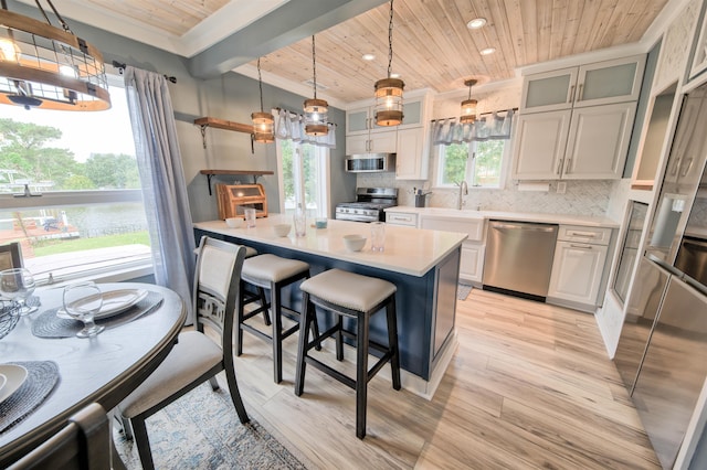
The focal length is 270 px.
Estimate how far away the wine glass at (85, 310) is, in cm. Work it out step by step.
Edge pixels: (83, 282), (83, 338)
Physical span ≈ 21.6 cm
Span in the image = 338 − 282 = 56 px
Distance from the camera = focal length × physical span / span in the image = 270 × 21.6 / 56 = 104.1 cm
